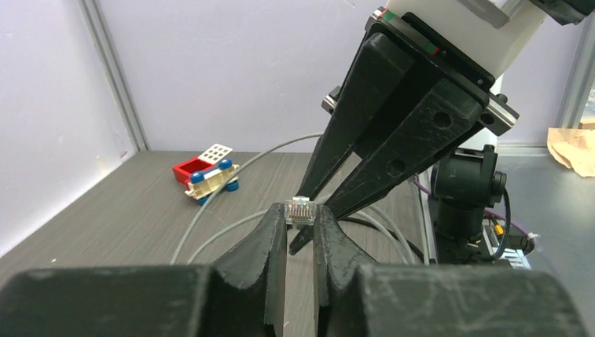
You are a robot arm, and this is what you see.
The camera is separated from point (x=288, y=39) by 0.715 metres.
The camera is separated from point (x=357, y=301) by 0.041 metres.
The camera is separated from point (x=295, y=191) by 0.670 metres.
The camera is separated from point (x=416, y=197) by 0.606 metres.
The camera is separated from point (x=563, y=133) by 0.673 metres.
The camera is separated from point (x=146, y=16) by 0.763 metres.
